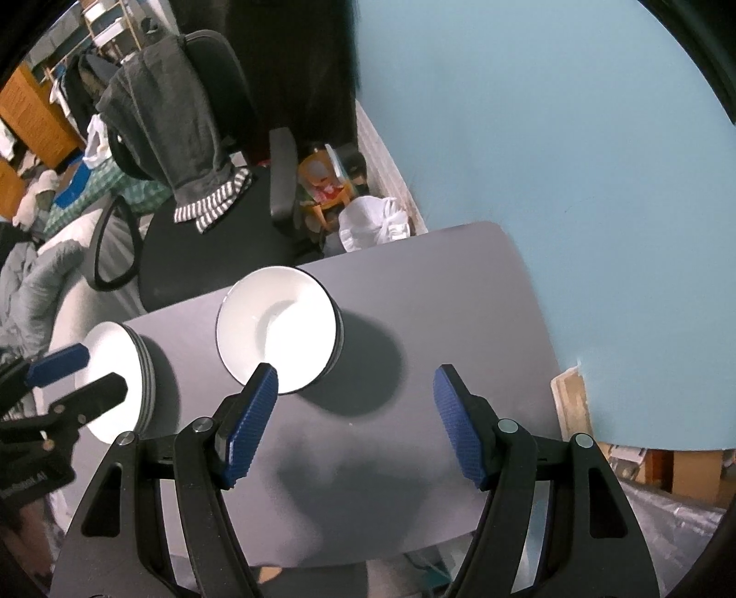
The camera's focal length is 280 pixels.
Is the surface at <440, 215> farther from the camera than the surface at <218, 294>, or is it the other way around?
The surface at <440, 215>.
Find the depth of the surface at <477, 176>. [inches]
15.2 in.
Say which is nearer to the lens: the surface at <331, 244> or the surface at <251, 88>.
The surface at <251, 88>.
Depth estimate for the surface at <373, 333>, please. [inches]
12.8 in.
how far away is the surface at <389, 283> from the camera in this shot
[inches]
13.5 in.
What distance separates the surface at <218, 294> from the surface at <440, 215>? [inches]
18.5 in.
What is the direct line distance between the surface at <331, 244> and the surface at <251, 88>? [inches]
20.1 in.
